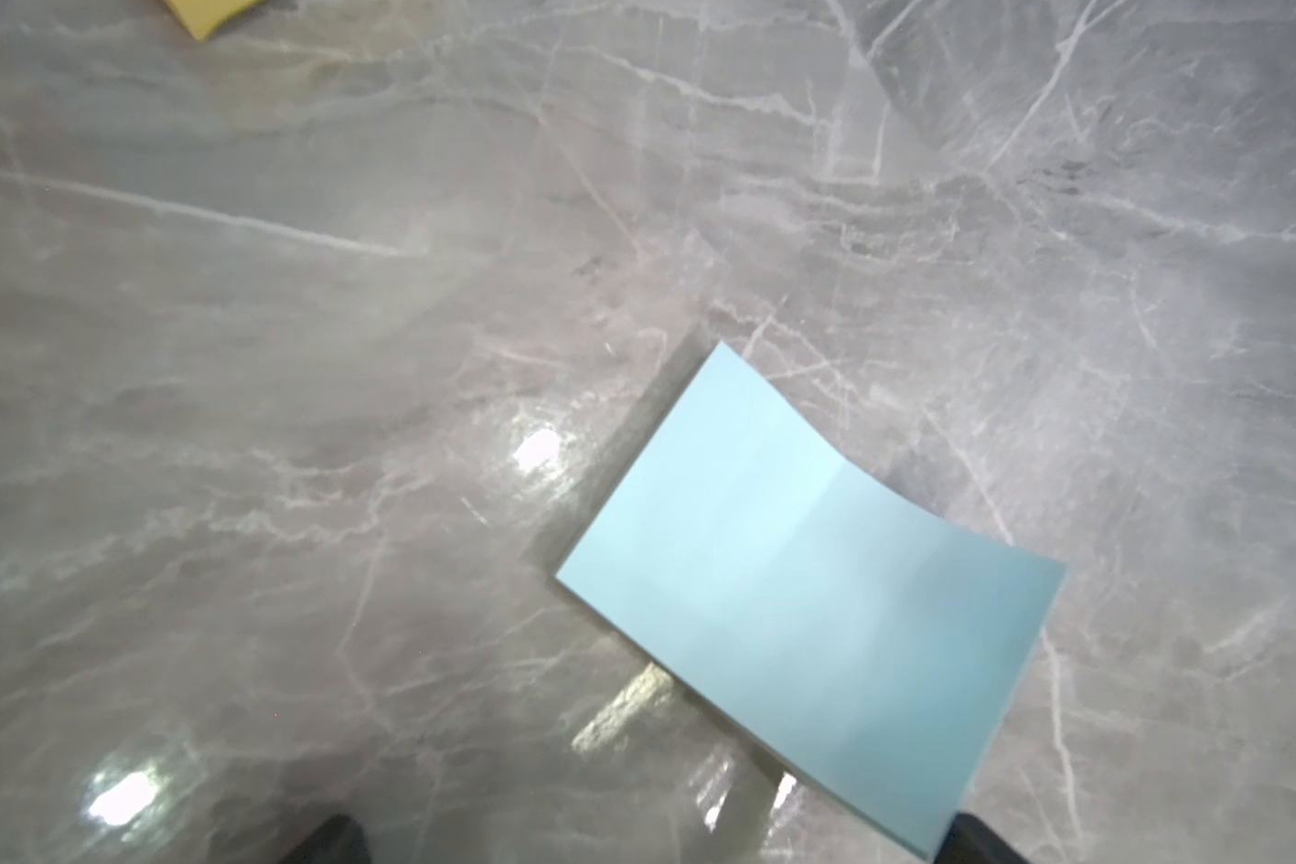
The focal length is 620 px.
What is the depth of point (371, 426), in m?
0.105
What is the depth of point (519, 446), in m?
0.112
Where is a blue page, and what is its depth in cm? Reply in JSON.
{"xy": [836, 615], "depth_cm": 11.7}
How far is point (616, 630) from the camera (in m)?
0.111
